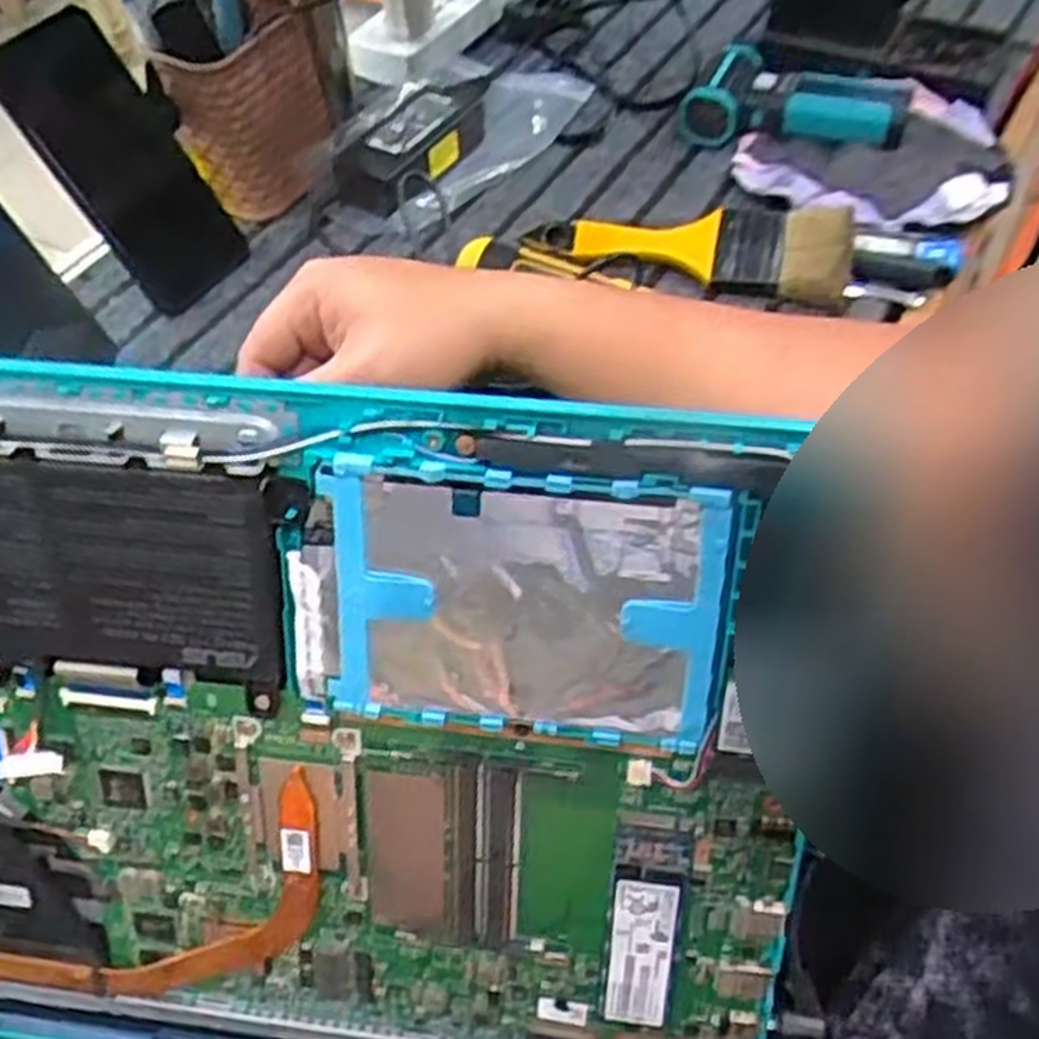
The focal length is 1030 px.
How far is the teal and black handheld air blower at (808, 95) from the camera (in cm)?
65.9
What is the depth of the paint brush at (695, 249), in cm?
59.4
